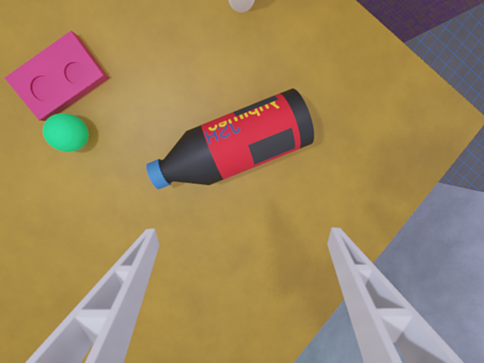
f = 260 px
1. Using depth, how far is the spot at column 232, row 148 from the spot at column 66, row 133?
16.5 cm.
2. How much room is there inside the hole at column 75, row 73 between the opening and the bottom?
0.4 cm.
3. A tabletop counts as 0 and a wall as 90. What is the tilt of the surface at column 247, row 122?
31°.
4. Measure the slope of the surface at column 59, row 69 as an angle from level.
0°.
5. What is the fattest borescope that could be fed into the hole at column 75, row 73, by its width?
2.2 cm.
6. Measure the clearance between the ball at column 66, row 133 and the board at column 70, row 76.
0.8 cm.
